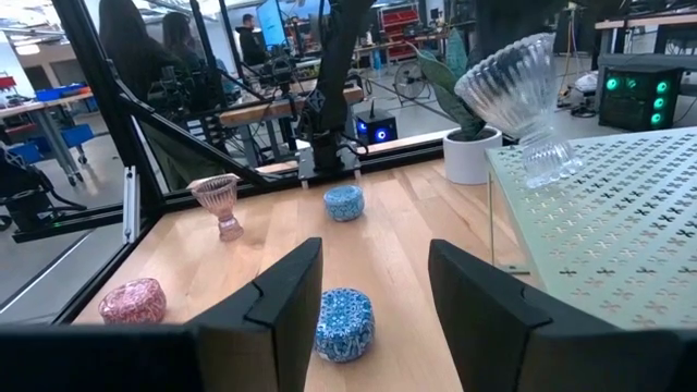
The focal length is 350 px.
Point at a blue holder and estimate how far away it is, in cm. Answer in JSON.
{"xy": [344, 333], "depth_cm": 29.0}
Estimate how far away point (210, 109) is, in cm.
203.0
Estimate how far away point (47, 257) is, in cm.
256.4
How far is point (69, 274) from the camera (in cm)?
228.3
